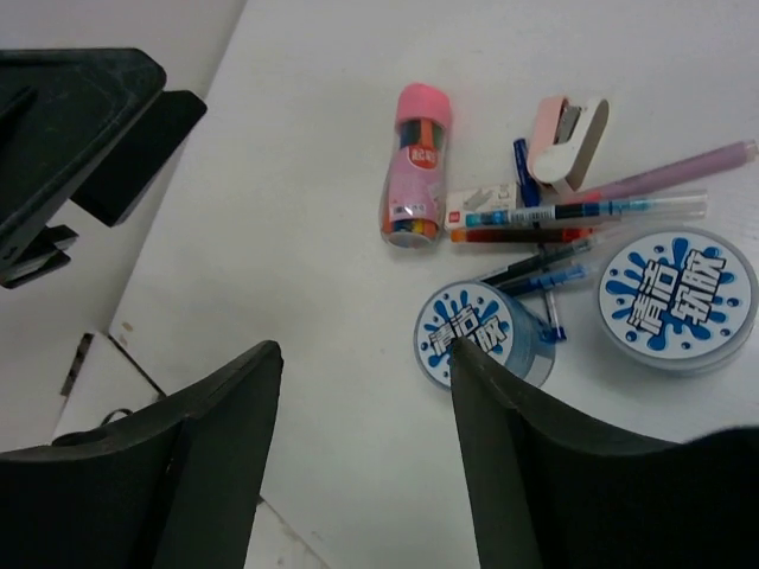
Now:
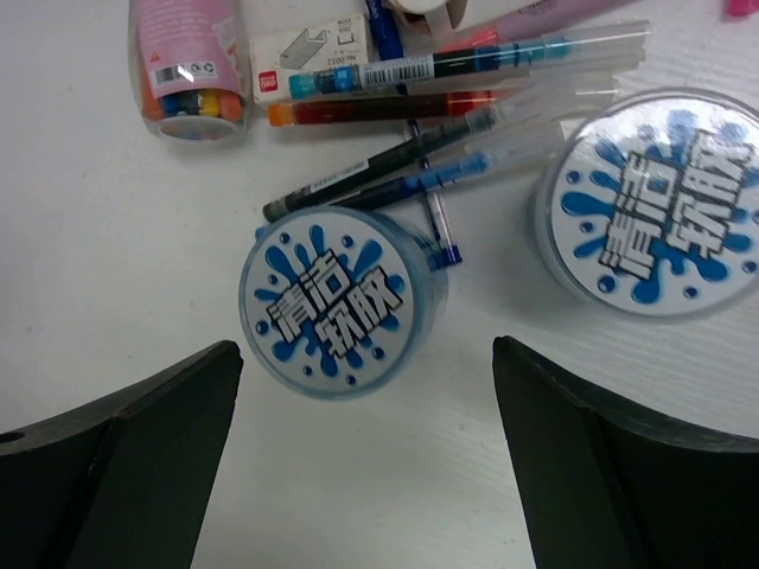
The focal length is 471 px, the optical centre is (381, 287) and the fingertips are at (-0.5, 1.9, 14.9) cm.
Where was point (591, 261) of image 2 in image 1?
[622, 321]
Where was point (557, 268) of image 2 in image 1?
[603, 326]
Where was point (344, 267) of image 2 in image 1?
[476, 315]
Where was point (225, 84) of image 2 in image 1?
[429, 217]
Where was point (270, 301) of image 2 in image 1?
[432, 331]
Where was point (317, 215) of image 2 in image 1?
[465, 284]
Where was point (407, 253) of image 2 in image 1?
[513, 310]
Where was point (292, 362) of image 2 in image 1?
[438, 368]
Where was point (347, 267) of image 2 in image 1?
[478, 315]
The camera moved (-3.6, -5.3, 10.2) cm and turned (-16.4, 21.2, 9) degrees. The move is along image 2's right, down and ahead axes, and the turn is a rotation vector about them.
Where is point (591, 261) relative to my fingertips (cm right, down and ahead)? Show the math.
In image 1: (622, 321)
Lens distortion: small
With the camera's turn undone = (622, 321) rotated by (16.4, -21.2, -9) degrees = (425, 165)
Disparity in x = 425 - 591 = -166 px
Pixels from centre = 425 - 381 = 44 px
Depth = (focal length × move right - pixels from centre × move ahead) / disparity = (471 × (-3.6) - 44 × 10.2) / (-166) = (-1695.6 - 448.8) / (-166) = -2144.4 / (-166) = 12.9 cm
Right of the camera = (x - centre x) × depth / focal length = (591 - 381) × 12.9 / 471 = 5.8 cm
Down from the camera = (y - centre y) × depth / focal length = (261 - 287) × 12.9 / 471 = -0.7 cm
Offset = (right, down, depth) - fingertips = (5.8, -0.7, 12.9) - (-0.5, 1.9, 14.9) = (6.3, -2.6, -2.0) cm
Between the fingers? no
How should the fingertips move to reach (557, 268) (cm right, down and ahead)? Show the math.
In image 1: (603, 326)
Lens distortion: small
With the camera's turn undone = (603, 326) rotated by (16.4, -21.2, -9) degrees = (409, 172)
Disparity in x = 409 - 557 = -148 px
Pixels from centre = 409 - 381 = 28 px
Depth = (focal length × move right - pixels from centre × move ahead) / disparity = (471 × (-3.6) - 28 × 10.2) / (-148) = (-1695.6 - 285.6) / (-148) = -1981.2 / (-148) = 13.4 cm
Right of the camera = (x - centre x) × depth / focal length = (557 - 381) × 13.4 / 471 = 5.0 cm
Down from the camera = (y - centre y) × depth / focal length = (268 - 287) × 13.4 / 471 = -0.5 cm
Offset = (right, down, depth) - fingertips = (5.0, -0.5, 13.4) - (-0.5, 1.9, 14.9) = (5.5, -2.4, -1.5) cm
Between the fingers? no
